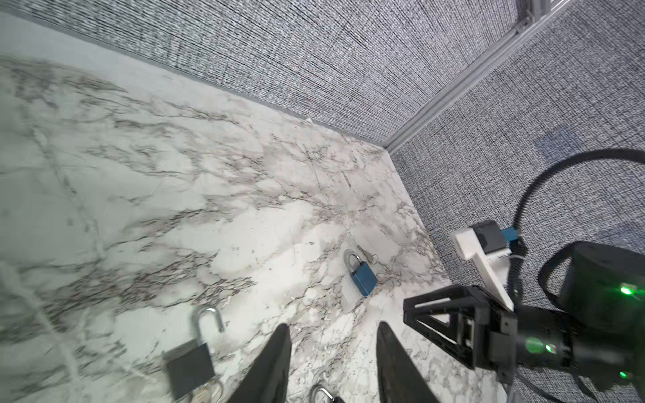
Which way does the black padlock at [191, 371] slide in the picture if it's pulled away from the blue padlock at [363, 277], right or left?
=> Left.
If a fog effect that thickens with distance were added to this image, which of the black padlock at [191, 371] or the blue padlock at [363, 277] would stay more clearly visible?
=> The black padlock.
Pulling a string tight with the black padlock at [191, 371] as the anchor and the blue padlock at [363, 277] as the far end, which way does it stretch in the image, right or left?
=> Right.
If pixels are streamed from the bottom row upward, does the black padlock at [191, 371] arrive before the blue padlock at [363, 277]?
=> Yes.
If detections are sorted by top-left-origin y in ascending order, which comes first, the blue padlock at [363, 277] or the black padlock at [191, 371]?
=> The blue padlock.
